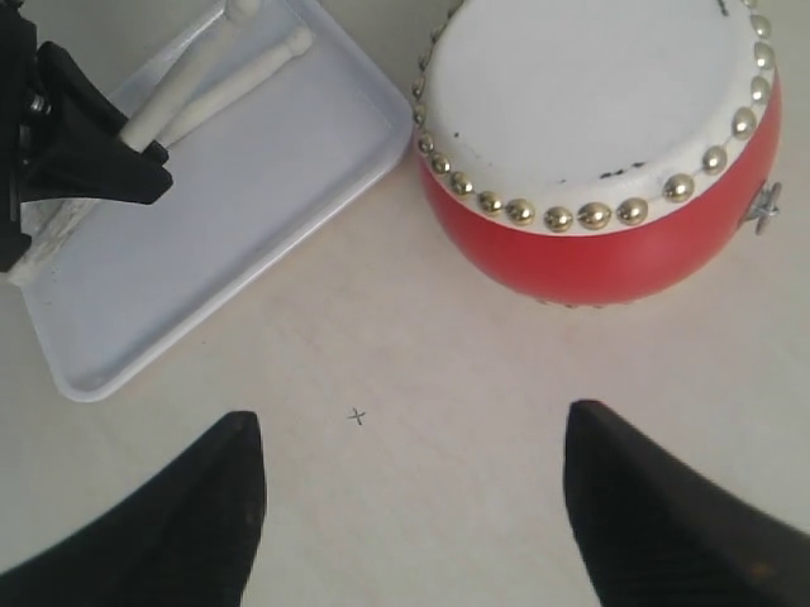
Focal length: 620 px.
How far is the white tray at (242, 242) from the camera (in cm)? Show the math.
Real span ~ 26.3 cm
Edges: (41, 346), (364, 52)
Apparent span = sqrt((364 - 41)**2 + (346 - 52)**2) = 437 px
Distance from the camera = focal length * real span / apparent span = 620 * 26.3 / 437 = 37.3 cm
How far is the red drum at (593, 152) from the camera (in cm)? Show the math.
Real span ~ 12.4 cm
Edges: (419, 152), (776, 152)
Apparent span = 776 - 419 = 357 px
Distance from the camera = focal length * real span / apparent span = 620 * 12.4 / 357 = 21.5 cm
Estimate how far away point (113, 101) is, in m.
0.430
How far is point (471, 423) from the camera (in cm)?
28.9
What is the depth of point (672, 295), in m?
0.278
